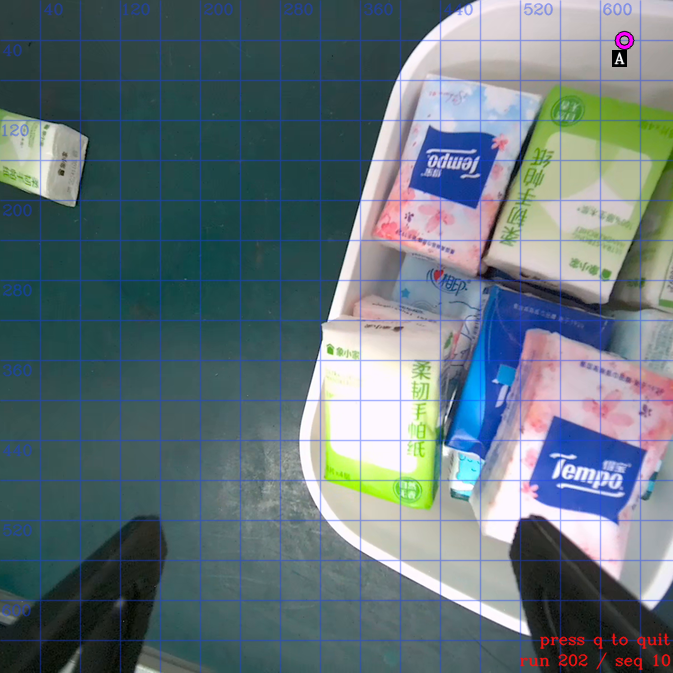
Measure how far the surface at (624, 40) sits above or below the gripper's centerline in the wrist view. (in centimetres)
Up 11.9 cm.
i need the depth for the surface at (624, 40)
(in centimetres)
15.8 cm.
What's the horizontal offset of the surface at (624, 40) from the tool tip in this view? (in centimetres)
Right 12.1 cm.
